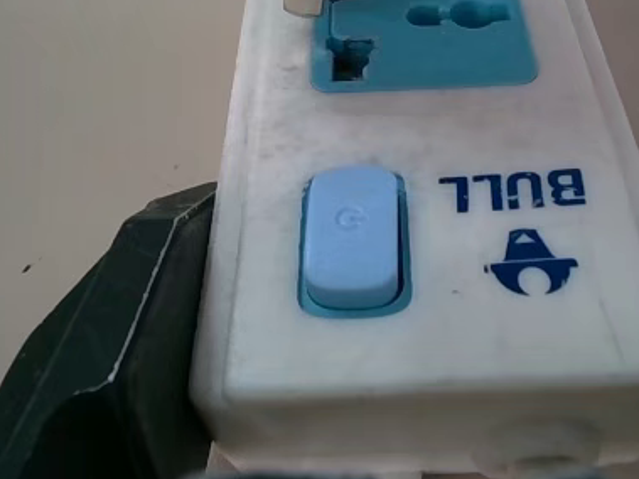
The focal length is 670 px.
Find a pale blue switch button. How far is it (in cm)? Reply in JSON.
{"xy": [351, 253], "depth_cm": 7.2}
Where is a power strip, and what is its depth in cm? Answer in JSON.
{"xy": [538, 336], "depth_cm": 6.8}
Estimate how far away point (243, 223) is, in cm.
7.7
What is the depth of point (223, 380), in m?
0.065
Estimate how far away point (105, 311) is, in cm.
6.5
